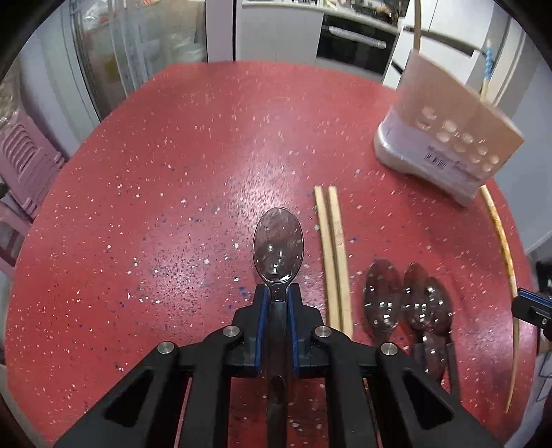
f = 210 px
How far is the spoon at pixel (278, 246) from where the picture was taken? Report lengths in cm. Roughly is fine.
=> Approximately 12 cm.
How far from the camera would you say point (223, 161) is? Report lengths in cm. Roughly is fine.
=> I'd say 16 cm.
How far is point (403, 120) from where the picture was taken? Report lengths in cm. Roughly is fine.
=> 16 cm, roughly.
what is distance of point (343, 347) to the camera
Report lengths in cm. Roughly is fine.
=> It's roughly 6 cm from the lens.
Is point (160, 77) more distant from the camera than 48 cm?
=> Nope.
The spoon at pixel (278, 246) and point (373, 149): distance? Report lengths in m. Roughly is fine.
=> It's about 0.15 m.
